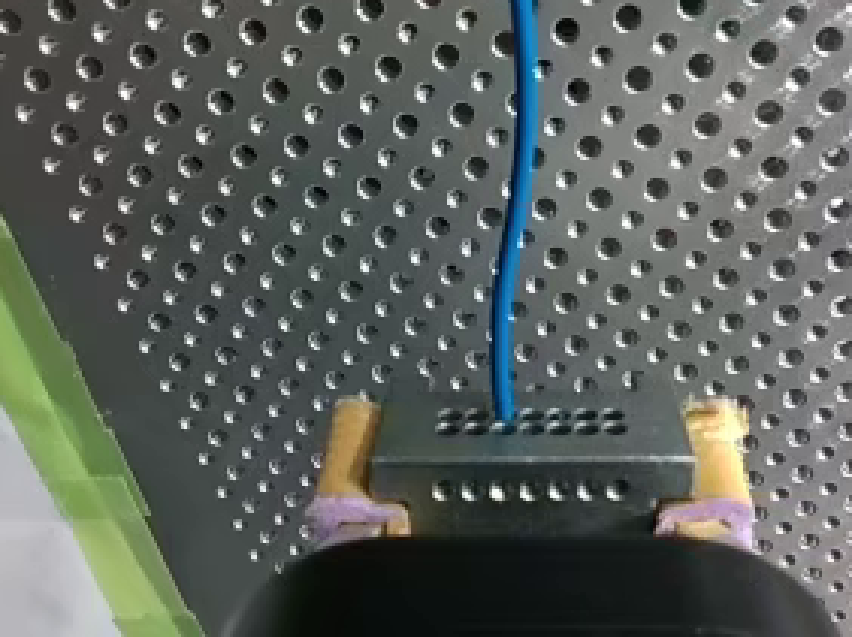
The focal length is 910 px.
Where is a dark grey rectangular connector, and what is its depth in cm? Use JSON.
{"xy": [560, 472], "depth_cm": 11.2}
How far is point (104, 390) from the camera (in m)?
0.38
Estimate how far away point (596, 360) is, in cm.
35.8
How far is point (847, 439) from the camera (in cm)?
37.1
